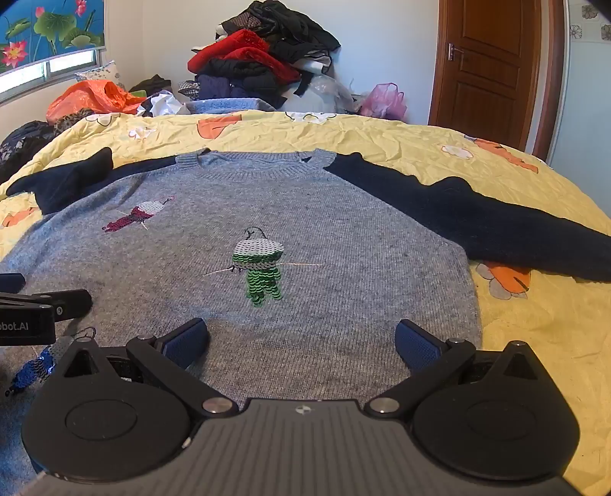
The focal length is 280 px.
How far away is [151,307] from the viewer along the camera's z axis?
15.0 centimetres

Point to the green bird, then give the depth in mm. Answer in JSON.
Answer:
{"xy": [260, 267], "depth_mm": 181}

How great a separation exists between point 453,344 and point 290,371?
0.072 metres

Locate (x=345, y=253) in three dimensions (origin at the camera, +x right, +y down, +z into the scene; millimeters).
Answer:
(30, -2, 193)

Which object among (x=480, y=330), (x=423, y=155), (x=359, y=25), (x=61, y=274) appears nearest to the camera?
(x=480, y=330)

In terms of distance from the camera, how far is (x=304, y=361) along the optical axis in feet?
0.418

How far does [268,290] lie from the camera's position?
0.541ft

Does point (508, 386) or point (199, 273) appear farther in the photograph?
point (199, 273)

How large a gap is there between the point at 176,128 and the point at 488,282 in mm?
551

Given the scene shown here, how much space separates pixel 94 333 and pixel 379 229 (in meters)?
0.213

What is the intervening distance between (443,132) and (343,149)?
286 millimetres

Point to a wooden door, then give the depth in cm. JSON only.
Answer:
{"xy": [489, 69], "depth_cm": 143.1}

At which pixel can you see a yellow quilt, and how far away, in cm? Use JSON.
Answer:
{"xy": [535, 324], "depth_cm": 13.5}

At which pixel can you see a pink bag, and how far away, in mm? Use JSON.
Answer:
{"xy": [384, 101], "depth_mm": 1627}

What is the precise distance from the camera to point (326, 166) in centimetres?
31.9

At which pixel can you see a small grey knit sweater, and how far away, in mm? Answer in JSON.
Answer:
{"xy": [267, 214], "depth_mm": 235}

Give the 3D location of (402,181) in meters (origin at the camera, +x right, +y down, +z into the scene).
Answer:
(0.110, -0.081, 0.288)

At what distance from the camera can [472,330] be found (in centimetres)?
13.1

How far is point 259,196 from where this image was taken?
0.260m

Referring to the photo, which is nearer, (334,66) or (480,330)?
(480,330)

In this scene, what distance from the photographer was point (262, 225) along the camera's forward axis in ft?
0.728

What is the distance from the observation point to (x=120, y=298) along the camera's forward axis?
154 mm
